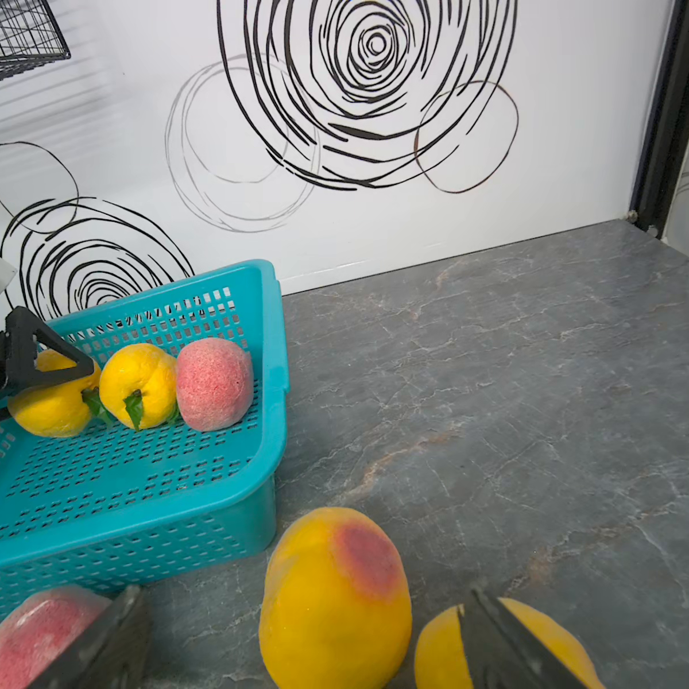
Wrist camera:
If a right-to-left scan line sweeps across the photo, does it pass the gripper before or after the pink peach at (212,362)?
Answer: before
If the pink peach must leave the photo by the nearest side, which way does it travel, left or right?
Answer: left
